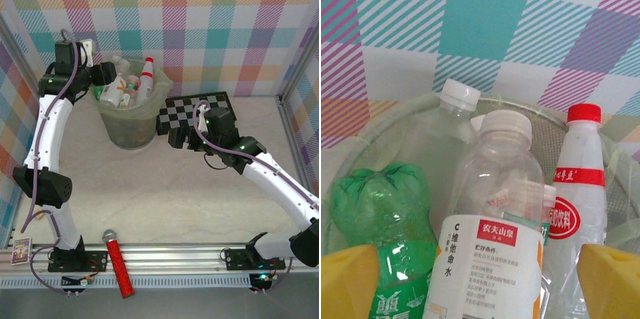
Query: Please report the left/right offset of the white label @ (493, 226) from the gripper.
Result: Right by 9 millimetres
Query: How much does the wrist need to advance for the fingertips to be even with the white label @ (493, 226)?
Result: 46 millimetres
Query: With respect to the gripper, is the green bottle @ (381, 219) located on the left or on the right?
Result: Left
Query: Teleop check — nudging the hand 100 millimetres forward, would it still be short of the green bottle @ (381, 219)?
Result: Nope
